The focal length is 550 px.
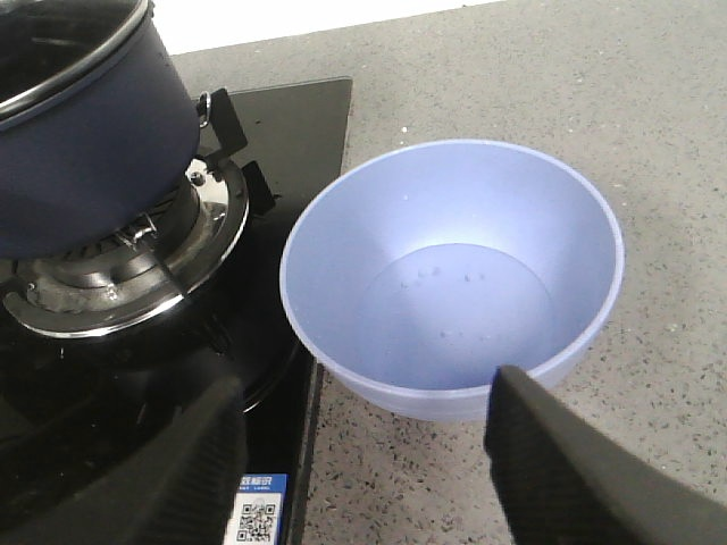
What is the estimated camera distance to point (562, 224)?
27.8 centimetres

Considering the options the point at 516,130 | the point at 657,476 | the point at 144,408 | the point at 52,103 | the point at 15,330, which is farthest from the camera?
the point at 516,130

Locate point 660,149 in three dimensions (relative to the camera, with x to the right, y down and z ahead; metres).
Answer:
(0.190, -0.073, 0.365)

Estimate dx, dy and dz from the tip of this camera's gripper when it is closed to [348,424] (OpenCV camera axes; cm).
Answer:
(-1.1, 5.0, 16.2)

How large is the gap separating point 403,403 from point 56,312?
0.254 m

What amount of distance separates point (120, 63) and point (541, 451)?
26.4 cm

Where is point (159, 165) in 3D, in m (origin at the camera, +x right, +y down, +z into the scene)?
(-0.114, -0.052, 0.306)

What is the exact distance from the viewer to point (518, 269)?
309mm

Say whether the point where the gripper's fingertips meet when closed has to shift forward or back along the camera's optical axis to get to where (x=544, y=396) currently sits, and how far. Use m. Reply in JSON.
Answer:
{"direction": "back", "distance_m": 0.018}

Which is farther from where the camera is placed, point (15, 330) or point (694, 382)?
point (15, 330)

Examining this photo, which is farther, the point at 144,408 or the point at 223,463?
the point at 144,408

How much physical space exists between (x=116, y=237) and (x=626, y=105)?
1.167ft

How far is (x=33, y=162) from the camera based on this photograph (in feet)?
0.859

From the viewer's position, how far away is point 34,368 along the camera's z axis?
1.095 ft

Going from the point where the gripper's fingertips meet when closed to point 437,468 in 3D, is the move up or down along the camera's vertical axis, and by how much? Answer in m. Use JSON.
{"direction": "down", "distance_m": 0.064}

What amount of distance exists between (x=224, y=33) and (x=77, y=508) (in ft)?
1.890

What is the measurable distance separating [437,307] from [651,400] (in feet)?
0.364

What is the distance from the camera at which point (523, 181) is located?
29.0 centimetres

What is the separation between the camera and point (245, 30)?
0.568 metres

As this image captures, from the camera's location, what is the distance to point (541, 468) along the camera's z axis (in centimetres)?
8.7

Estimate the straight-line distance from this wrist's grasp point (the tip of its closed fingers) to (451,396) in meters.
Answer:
0.088

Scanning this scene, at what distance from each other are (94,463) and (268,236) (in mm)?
166

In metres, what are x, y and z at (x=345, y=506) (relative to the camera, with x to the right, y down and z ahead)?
(-0.010, 0.112, 0.254)

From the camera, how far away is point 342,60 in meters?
0.520

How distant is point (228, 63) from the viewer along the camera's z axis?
0.557m

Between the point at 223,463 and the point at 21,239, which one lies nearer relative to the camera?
the point at 223,463

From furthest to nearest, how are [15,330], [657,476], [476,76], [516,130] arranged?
[476,76]
[516,130]
[15,330]
[657,476]
